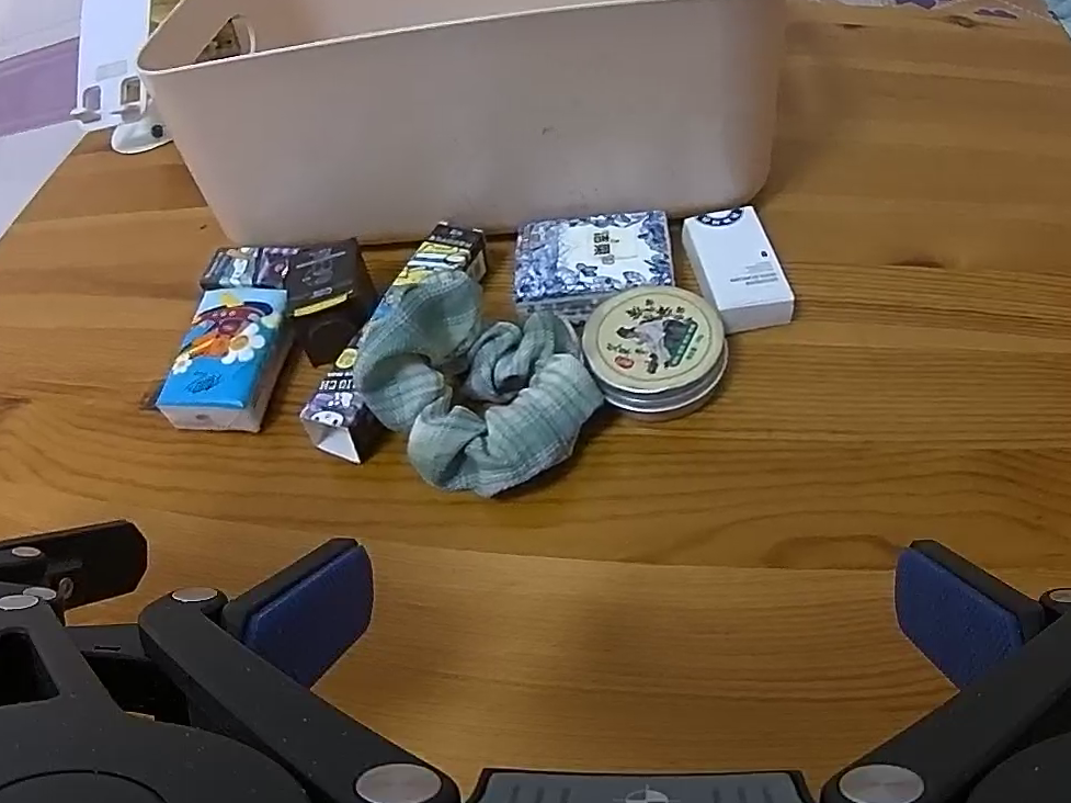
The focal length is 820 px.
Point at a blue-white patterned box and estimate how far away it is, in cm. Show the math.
Location: (576, 262)
Endpoints: (513, 276), (672, 262)
Size in the image = sqrt((672 - 513)**2 + (276 - 262)**2) = 160 px
Physical size ~ 6.3 cm
Distance from the camera = focal length * physical size / size in the image = 820 * 6.3 / 160 = 32.3 cm
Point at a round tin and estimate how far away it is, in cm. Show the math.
Location: (654, 341)
Endpoints: (585, 360), (724, 343)
Size in the image = sqrt((724 - 585)**2 + (360 - 343)**2) = 140 px
Physical size ~ 5.0 cm
Distance from the camera = focal length * physical size / size in the image = 820 * 5.0 / 140 = 29.3 cm
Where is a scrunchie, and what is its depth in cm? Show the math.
Location: (430, 331)
Endpoints: (409, 288), (547, 468)
Size in the image = sqrt((547 - 409)**2 + (468 - 288)**2) = 227 px
Physical size ~ 7.8 cm
Distance from the camera = focal length * physical size / size in the image = 820 * 7.8 / 227 = 28.2 cm
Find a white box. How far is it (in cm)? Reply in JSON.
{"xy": [728, 247], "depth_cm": 33.6}
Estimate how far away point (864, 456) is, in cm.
28.2
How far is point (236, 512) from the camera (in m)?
0.28
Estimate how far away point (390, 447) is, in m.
0.30
